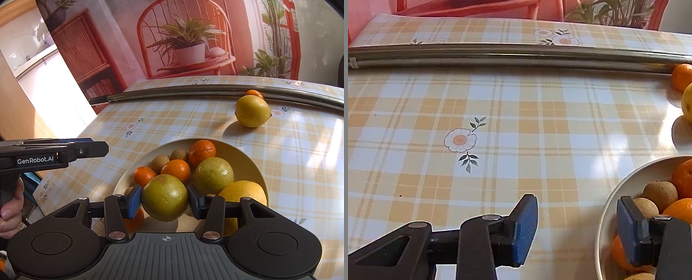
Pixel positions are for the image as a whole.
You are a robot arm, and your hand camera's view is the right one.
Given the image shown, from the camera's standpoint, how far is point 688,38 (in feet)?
1.662

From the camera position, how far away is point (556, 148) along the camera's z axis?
1.022ft

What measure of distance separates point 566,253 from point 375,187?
6.68 inches

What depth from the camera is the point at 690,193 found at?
23.9 cm

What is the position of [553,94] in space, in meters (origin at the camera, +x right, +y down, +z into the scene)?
(0.038, -0.050, 0.370)

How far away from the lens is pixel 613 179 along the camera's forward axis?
0.935ft

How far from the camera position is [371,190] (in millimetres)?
269

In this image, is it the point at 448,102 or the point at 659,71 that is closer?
the point at 448,102

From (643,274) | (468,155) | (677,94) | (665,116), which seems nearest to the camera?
(643,274)

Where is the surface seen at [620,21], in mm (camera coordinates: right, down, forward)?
(307, -371, 959)

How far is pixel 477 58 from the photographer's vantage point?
0.389 metres

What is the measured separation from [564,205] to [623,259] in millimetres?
76

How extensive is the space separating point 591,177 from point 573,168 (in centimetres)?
1.8

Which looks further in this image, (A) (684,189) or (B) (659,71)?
(B) (659,71)

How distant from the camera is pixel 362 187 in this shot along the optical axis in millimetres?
272

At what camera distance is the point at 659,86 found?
0.388 m

